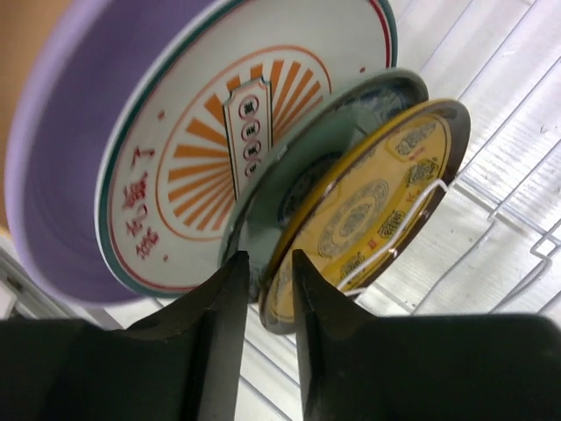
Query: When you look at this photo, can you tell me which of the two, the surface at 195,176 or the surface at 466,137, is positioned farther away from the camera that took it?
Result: The surface at 466,137 is deeper.
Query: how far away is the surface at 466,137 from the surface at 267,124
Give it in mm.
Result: 108 millimeters
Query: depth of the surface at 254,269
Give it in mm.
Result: Depth: 162 millimeters.
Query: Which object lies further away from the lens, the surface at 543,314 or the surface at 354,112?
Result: The surface at 543,314, it's more distant.
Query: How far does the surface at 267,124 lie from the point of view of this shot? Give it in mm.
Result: About 168 millimeters.
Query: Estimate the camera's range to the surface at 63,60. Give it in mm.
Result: The camera is 78 millimeters from the surface at 63,60.
